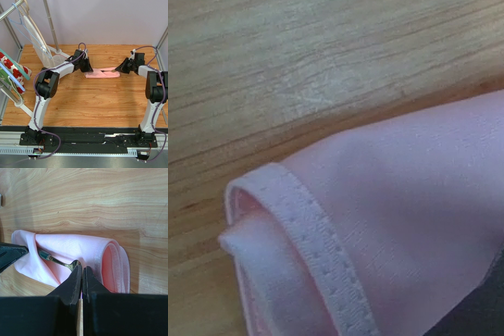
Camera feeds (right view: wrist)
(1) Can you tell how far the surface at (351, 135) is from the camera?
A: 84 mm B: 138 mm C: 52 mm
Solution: B: 138 mm
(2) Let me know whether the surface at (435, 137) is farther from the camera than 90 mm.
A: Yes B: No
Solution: A: Yes
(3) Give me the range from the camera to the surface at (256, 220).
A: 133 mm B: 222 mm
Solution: A: 133 mm
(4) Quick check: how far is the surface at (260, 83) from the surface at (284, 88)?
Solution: 4 mm
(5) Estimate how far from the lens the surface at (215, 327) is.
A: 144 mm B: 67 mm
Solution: A: 144 mm
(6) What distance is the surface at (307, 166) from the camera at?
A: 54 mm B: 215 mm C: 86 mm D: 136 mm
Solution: D: 136 mm
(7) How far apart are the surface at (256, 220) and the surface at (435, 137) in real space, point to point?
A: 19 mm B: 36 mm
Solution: B: 36 mm
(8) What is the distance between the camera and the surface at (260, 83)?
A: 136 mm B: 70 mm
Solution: A: 136 mm
